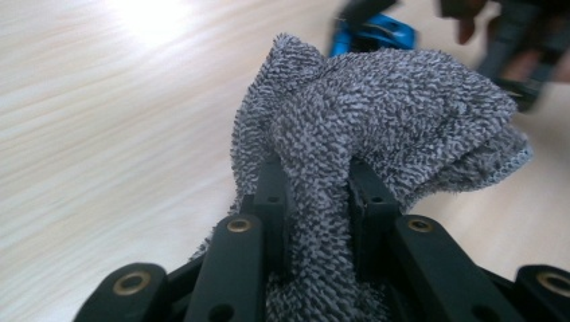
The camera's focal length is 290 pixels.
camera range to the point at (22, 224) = 14.2 cm
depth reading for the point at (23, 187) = 15.0 cm
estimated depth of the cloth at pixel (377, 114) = 9.0 cm
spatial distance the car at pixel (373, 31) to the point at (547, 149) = 17.5 cm
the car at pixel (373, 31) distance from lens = 21.8 cm
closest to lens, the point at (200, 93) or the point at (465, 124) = the point at (465, 124)
